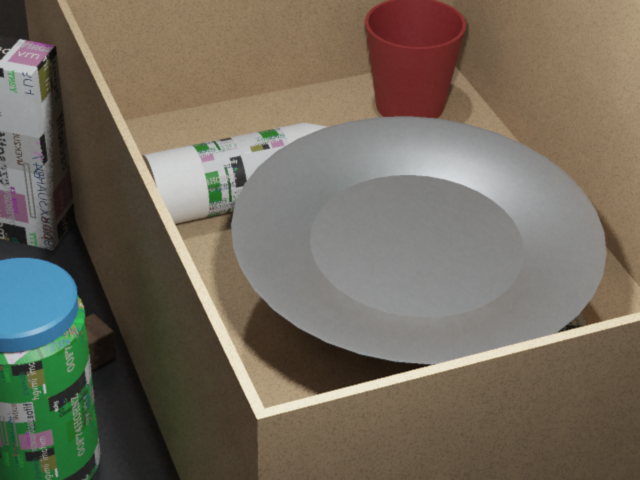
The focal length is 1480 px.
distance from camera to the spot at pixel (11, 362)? roughly 892 mm
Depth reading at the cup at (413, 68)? roughly 1279 mm
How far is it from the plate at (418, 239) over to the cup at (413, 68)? roughly 268 mm
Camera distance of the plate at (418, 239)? roughly 1056 mm
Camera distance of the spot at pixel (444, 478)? roughly 822 mm
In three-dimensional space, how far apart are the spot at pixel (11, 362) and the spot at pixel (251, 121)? roughly 489 mm
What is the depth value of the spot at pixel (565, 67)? roughly 1197 mm
